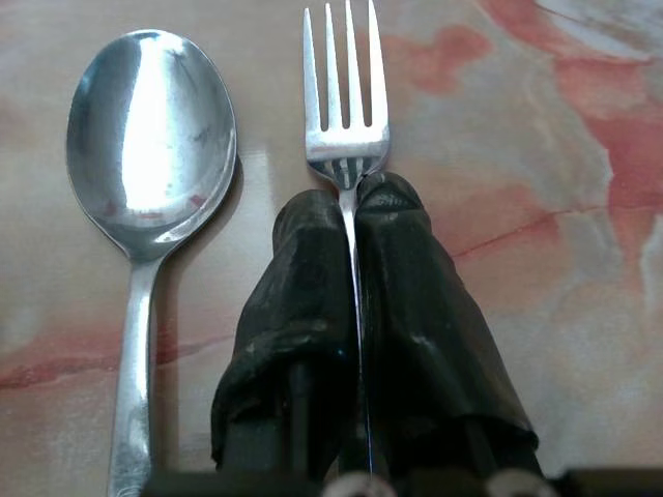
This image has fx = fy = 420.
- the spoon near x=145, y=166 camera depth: 0.109 metres.
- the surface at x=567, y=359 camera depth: 0.095 metres.
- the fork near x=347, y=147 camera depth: 0.115 metres.
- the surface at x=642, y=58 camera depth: 0.143 metres.
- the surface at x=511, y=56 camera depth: 0.141 metres.
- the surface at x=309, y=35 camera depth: 0.134 metres.
